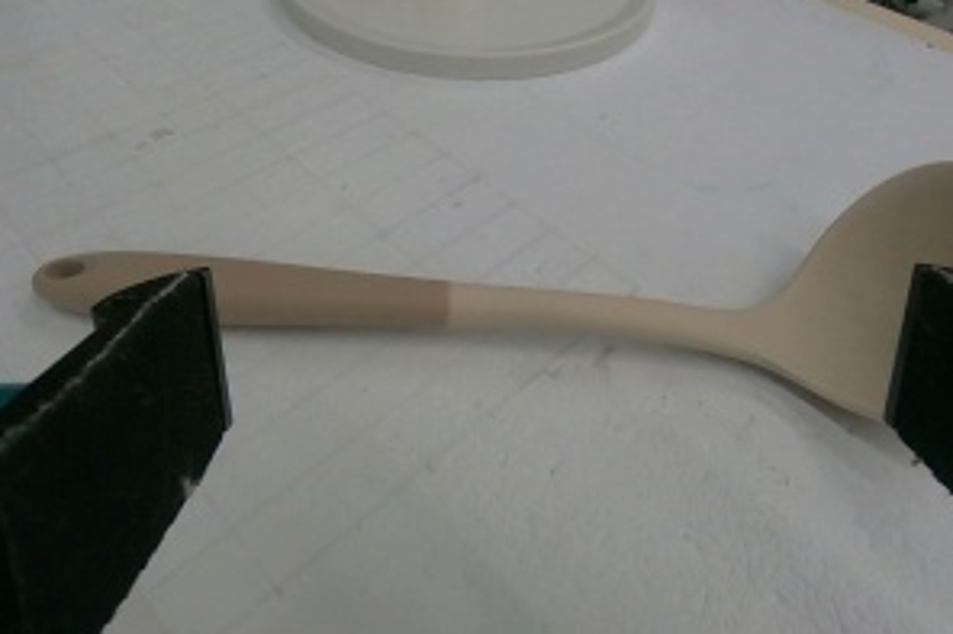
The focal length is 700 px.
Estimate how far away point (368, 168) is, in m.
0.275
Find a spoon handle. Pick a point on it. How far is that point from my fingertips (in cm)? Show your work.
Where the fingertips would meet: at (534, 304), depth ≈ 11.2 cm
Spoon handle: at (268, 294), depth ≈ 21.0 cm
Ahead = object depth - fingertip depth = 21.0 - 11.2 = 9.8 cm
Right of the fingertips ≈ -7.2 cm
Down from the fingertips ≈ 0.3 cm
Total distance = √(ahead² + right² + down²) = √(9.8² + (-7.2)² + 0.3²) = 12.2 cm
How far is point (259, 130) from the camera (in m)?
0.290
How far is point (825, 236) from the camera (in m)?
0.227
